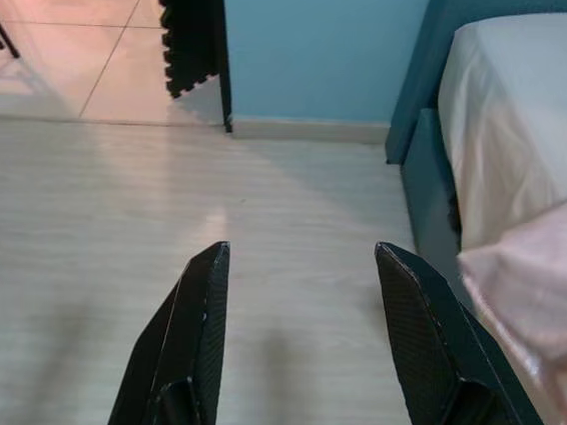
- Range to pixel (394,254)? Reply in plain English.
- Somewhere near 4.0 in.
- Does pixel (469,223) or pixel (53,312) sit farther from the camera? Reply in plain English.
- My answer is pixel (53,312).
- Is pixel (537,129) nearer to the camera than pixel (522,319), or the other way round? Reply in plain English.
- Pixel (522,319) is closest.
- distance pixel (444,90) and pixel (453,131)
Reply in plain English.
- That's roughly 4.1 in.
